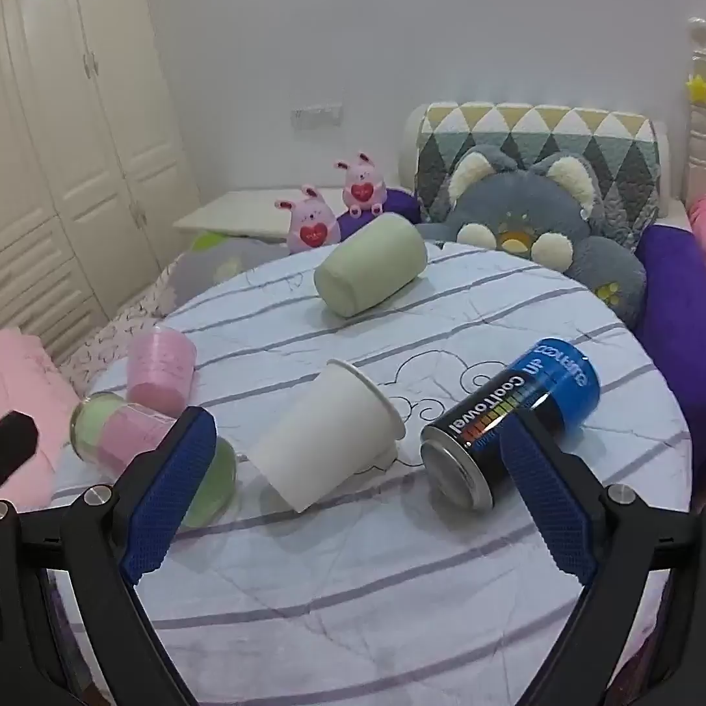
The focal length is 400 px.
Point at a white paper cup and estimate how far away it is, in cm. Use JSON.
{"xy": [342, 422], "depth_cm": 23.3}
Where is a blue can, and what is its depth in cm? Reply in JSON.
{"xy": [552, 381], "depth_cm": 21.6}
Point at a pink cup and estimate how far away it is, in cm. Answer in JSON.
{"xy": [162, 358], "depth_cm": 32.4}
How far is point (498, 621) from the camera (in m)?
0.152
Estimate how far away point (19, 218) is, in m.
1.271
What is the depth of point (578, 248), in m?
0.759
